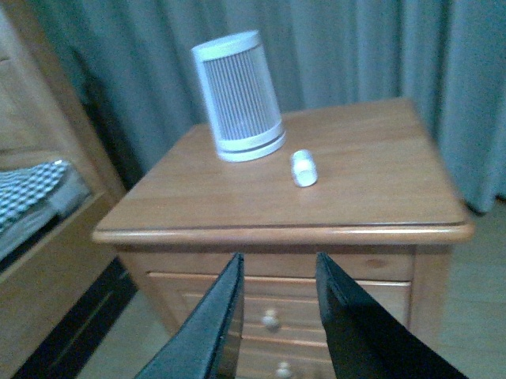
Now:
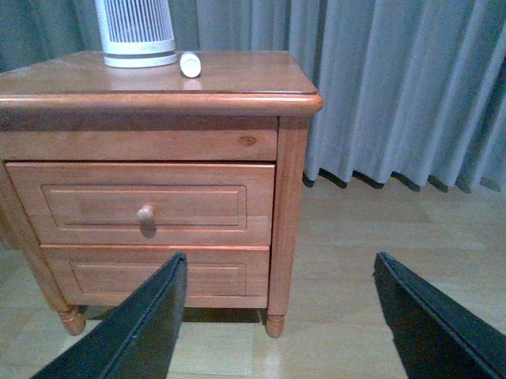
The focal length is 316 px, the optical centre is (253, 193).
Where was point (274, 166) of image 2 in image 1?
[409, 285]
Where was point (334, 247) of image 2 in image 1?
[475, 303]
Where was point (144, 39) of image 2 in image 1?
[251, 133]
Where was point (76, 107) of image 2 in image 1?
[202, 241]
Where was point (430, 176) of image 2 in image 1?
out of view
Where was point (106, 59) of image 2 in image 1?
[217, 149]
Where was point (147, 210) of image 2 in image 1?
[271, 313]
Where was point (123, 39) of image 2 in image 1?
[233, 137]
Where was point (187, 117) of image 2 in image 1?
[309, 244]
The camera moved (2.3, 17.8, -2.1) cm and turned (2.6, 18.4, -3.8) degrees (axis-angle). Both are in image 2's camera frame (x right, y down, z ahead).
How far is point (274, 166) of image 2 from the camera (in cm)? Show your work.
Same point in image 1: (409, 285)
Lens distortion: small
Corrected for the turn = (409, 285) rotated by (-2.6, -18.4, 3.8) degrees = (292, 298)
Shift in y = 298 − 166 = 132 px
Pixels from centre = 298 − 193 = 105 px
Depth = (focal length × move down − pixels from centre × move ahead) ÷ shift = (316 × 17.8 − 105 × (-2.1)) ÷ 132 = (5624.8 − (-220.5)) ÷ 132 = 5845.3 ÷ 132 = 44.3 cm
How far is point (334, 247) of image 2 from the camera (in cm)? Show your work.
Same point in image 1: (475, 303)
Lens distortion: small
Corrected for the turn = (475, 303) rotated by (-2.6, -18.4, 3.8) degrees = (343, 312)
Shift in y = 312 − 247 = 65 px
Pixels from centre = 312 − 193 = 119 px
Depth = (focal length × move down − pixels from centre × move ahead) ÷ shift = (316 × 17.8 − 119 × (-2.1)) ÷ 65 = (5624.8 − (-249.9)) ÷ 65 = 5874.7 ÷ 65 = 90.4 cm
